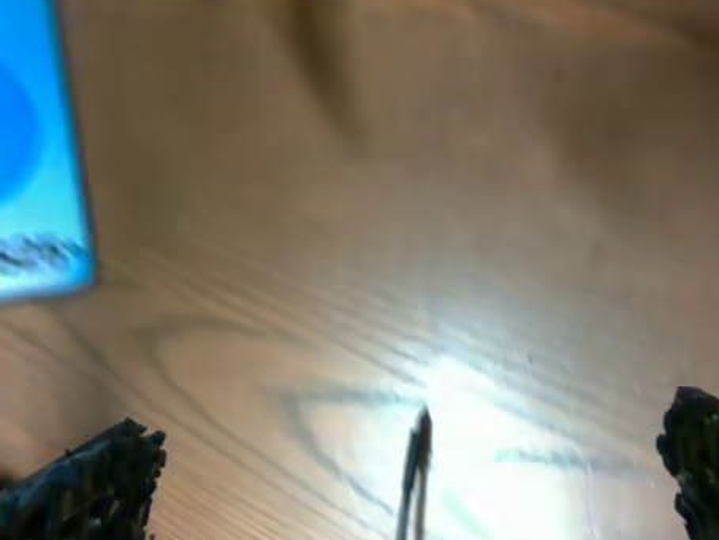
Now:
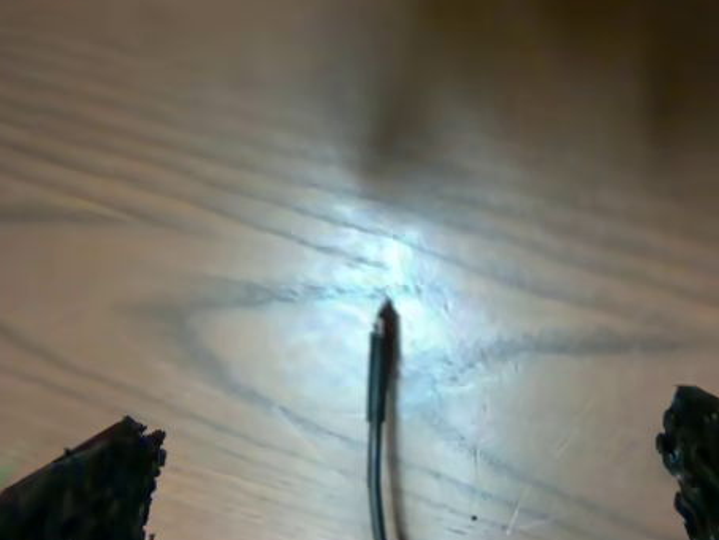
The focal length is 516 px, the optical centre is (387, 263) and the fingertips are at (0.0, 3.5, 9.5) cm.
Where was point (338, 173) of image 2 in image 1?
[407, 325]
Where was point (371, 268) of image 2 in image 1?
[418, 386]
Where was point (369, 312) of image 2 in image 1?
[412, 415]
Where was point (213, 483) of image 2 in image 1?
[292, 531]
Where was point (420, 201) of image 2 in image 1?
[453, 349]
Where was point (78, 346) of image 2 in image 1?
[226, 412]
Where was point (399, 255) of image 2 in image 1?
[438, 381]
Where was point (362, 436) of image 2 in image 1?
[400, 507]
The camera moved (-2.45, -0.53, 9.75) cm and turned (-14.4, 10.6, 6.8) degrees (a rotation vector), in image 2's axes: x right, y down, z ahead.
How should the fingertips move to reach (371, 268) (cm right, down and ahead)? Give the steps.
In image 1: (418, 386)
Lens distortion: small
With the camera's turn undone = (418, 386) rotated by (14.4, -10.6, -6.8) degrees = (329, 255)
Disparity in x = 329 - 371 = -42 px
Pixels from centre = 329 - 387 = -58 px
Depth = (focal length * move right - pixels from centre * move ahead) / disparity = (516 * (-2.45) - (-58) * 9.75) / (-42) = (-1264.2 - (-565.5)) / (-42) = -698.7 / (-42) = 16.6 cm
Right of the camera = (x - centre x) * depth / focal length = (371 - 387) * 16.6 / 516 = -0.5 cm
Down from the camera = (y - centre y) * depth / focal length = (268 - 263) * 16.6 / 516 = 0.2 cm
Offset = (right, down, depth) - fingertips = (-0.5, 0.2, 16.6) - (0.0, 3.5, 9.5) = (-0.5, -3.3, 7.1) cm
If I closed now, would that point be between the fingertips? no
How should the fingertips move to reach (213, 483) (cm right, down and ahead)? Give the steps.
In image 1: (292, 531)
Lens distortion: small
With the camera's turn undone = (292, 531) rotated by (14.4, -10.6, -6.8) degrees = (227, 405)
Disparity in y = 405 - 483 = -78 px
Pixels from centre = 405 - 263 = 142 px
Depth = (focal length * move down - pixels from centre * move ahead) / disparity = (516 * (-0.53) - 142 * 9.75) / (-78) = (-273.48 - 1384.5) / (-78) = -1657.98 / (-78) = 21.3 cm
Right of the camera ~ -7.3 cm
Down from the camera ~ 9.1 cm
Offset = (right, down, depth) - fingertips = (-7.3, 9.1, 21.3) - (0.0, 3.5, 9.5) = (-7.3, 5.6, 11.8) cm
If I closed now, would that point be between the fingertips? no
